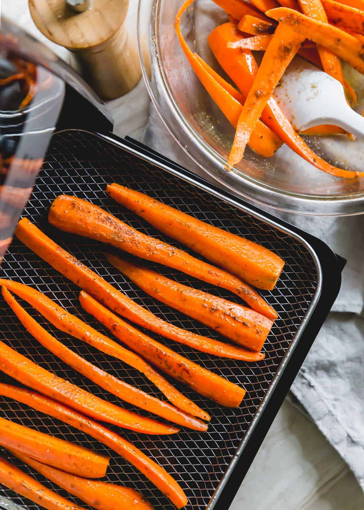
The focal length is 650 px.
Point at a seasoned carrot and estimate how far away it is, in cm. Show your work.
Position in the image: (143, 245)
Endpoints: (51, 205), (273, 311)
Size in pixels = sqrt((273 - 51)**2 + (311 - 205)**2) = 246 px
Real size ~ 16.0 cm
Distance = focal length * real size / size in pixels = 650 * 16.0 / 246 = 42.3 cm
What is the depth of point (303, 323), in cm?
41.5
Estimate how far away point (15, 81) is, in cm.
33.8
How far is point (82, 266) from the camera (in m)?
0.425
